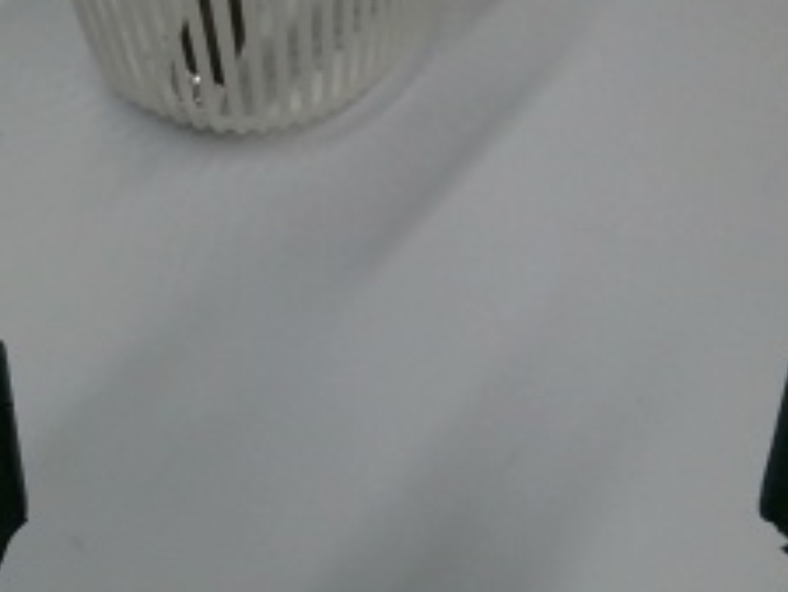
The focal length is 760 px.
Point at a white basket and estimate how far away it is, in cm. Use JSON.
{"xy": [243, 36], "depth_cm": 20.6}
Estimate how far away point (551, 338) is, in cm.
21.3
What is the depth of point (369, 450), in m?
0.196
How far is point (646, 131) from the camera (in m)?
0.248
